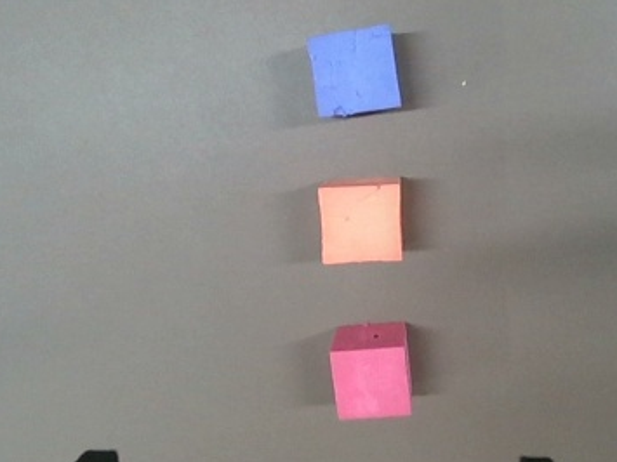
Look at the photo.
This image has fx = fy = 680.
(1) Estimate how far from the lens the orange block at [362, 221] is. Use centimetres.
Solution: 51.3
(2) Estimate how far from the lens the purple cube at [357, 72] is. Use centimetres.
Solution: 48.9
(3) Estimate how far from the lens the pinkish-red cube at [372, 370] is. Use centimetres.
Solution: 53.6
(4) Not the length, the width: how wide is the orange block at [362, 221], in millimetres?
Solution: 62
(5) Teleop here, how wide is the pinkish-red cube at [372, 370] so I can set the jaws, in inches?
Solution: 2.6
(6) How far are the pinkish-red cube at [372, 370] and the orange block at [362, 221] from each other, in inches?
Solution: 4.7
